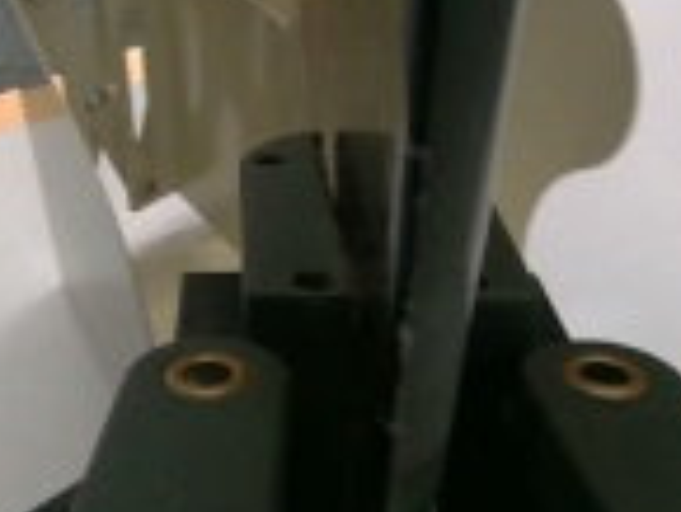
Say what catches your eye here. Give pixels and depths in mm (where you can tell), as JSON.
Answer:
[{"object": "rack", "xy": [185, 54]}, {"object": "magazine", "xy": [457, 143], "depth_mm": 60}]

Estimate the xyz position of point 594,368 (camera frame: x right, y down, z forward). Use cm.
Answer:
(2.0, 0.9, 8.1)

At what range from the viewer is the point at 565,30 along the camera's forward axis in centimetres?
33.4

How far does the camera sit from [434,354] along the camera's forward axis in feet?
0.228

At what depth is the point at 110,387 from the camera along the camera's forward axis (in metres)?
0.406

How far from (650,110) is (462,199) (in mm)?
492

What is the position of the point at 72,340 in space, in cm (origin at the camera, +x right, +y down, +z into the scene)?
(-11.1, 3.5, 41.8)

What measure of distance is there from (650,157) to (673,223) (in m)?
0.042

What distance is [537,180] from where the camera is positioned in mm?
375

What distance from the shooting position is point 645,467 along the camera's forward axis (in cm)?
6.9

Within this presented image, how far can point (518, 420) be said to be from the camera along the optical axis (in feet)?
0.261

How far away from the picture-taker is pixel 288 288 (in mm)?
86

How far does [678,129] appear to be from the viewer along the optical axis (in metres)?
0.517

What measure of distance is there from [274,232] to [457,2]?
4.4cm
